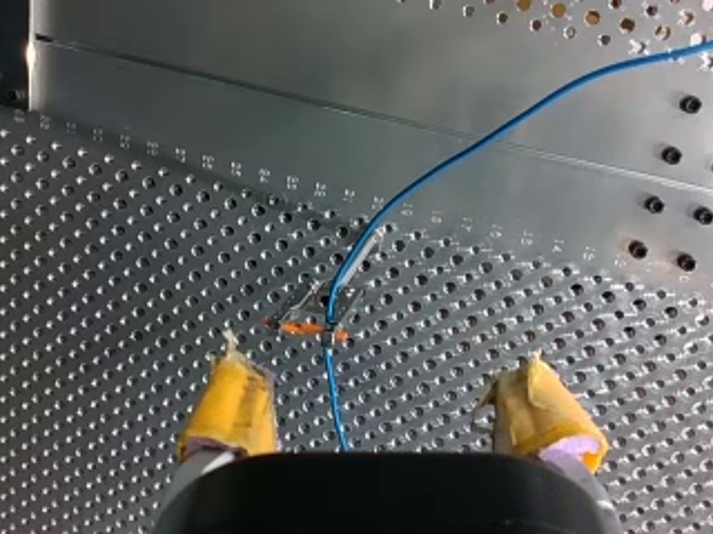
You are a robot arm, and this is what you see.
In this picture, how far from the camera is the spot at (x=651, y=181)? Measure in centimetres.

40.5 centimetres

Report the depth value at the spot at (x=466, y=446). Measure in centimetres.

48.7 centimetres

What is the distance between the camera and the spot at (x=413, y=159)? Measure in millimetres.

431 millimetres

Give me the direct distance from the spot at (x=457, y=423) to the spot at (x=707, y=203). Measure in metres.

0.221 metres

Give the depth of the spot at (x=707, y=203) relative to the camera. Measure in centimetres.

40.3 centimetres

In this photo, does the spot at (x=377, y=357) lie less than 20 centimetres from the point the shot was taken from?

no

